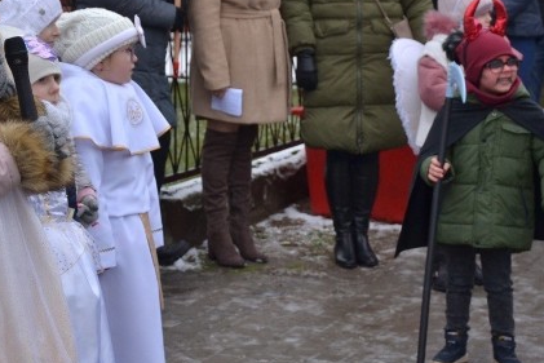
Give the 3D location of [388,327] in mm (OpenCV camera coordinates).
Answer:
(538, 674, 6568)

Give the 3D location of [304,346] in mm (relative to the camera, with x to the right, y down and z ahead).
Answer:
(141, 724, 6225)

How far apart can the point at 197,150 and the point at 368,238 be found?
119 centimetres

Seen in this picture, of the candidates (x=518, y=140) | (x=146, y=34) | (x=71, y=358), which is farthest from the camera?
(x=146, y=34)

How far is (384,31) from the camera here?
7643 mm

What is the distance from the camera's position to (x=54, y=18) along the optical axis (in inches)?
193

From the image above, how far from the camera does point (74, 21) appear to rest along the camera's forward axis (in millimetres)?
5174

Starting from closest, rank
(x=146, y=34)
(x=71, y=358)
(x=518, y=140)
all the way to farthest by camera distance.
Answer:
(x=71, y=358), (x=518, y=140), (x=146, y=34)

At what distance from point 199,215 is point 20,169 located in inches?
164

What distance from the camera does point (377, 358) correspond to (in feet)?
20.0

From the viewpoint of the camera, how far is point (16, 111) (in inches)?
158

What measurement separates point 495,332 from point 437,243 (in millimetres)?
443

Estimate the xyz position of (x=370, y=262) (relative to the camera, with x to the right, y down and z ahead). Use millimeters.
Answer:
(534, 442, 7708)

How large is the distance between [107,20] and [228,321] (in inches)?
76.3

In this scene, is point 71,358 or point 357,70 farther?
point 357,70

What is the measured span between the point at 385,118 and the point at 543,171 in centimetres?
206

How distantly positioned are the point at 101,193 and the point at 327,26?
2.81m

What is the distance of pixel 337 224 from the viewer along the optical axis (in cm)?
779

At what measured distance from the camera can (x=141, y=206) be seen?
5237mm

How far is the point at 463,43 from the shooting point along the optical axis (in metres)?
5.90

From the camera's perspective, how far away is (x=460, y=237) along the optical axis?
228 inches

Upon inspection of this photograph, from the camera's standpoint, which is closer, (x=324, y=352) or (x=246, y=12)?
(x=324, y=352)

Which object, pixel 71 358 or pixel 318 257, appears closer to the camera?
pixel 71 358
